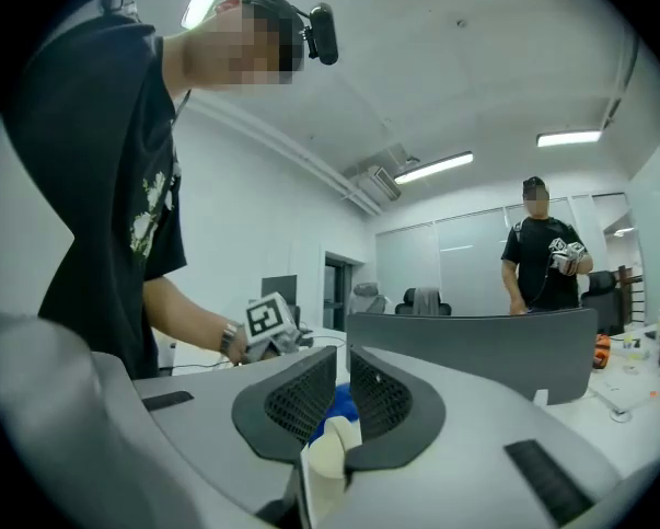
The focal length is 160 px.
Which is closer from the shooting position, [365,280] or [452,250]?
[452,250]

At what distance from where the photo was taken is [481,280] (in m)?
1.773

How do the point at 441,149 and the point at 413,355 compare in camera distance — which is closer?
the point at 413,355

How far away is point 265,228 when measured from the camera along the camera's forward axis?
187.4cm

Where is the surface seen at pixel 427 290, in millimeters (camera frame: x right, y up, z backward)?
(854, -230, -1302)

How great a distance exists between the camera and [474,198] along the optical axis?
75.22 inches

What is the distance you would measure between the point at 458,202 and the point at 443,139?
1081 millimetres

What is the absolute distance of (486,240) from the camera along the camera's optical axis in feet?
5.786

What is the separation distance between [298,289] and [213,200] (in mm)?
1394

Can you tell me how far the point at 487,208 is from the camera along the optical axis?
1.764 metres

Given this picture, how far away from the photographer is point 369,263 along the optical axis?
3.187 metres

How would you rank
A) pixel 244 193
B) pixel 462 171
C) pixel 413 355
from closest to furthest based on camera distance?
pixel 413 355 < pixel 244 193 < pixel 462 171

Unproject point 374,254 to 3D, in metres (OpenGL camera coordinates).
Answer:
(0.871, 0.194, -3.129)

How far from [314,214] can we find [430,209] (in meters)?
1.928

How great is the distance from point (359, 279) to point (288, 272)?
5.574ft

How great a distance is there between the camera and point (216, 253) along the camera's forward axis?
57.70 inches

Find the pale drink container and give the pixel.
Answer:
(326, 453)

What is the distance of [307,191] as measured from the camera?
7.892ft
